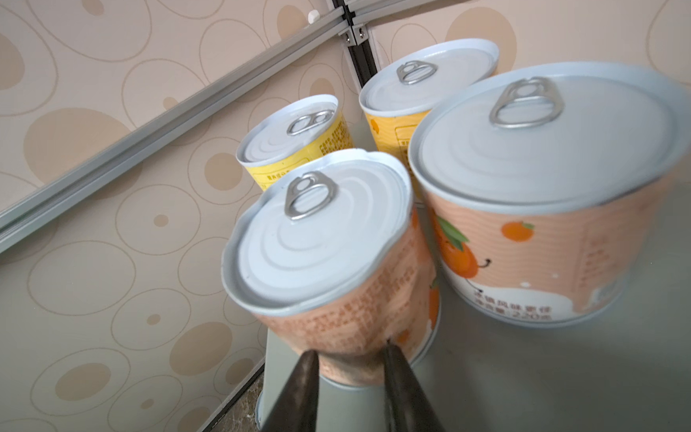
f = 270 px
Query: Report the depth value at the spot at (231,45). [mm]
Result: The spot at (231,45) sits about 389 mm away.
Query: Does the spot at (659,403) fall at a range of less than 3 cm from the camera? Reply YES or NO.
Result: NO
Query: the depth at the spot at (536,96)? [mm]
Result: That's 94 mm.
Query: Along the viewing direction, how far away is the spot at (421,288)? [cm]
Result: Looks like 9.7 cm.
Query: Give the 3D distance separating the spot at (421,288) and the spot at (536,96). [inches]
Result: The distance is about 3.1 in.
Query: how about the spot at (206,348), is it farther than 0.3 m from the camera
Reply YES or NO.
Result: YES
